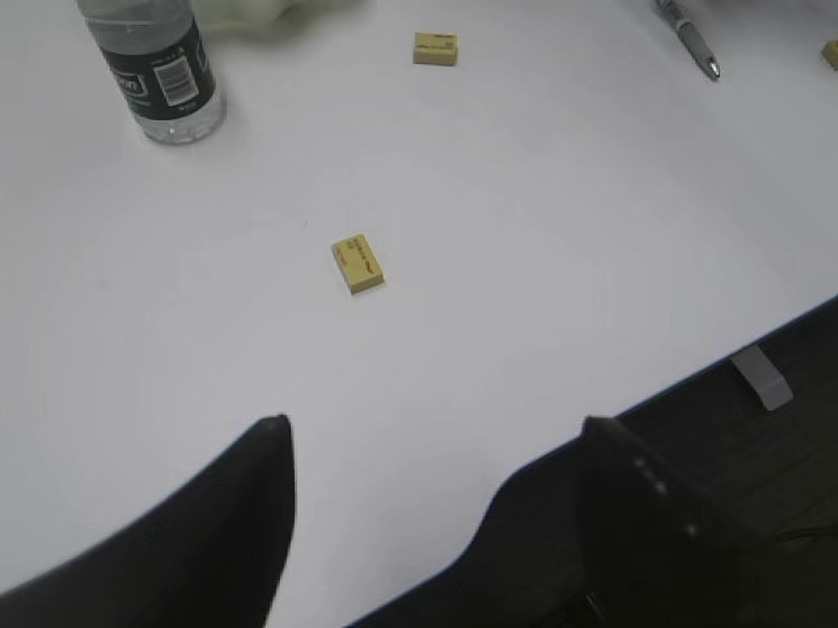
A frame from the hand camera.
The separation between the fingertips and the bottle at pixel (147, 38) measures 13.5 inches.
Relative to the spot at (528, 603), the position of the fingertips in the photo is higher.
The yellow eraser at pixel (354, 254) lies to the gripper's left.
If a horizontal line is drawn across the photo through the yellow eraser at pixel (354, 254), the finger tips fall below it.
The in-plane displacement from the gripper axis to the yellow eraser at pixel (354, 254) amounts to 1.7 inches to the left and 1.8 inches down.
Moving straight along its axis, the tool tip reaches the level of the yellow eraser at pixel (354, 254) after 10.5 inches.
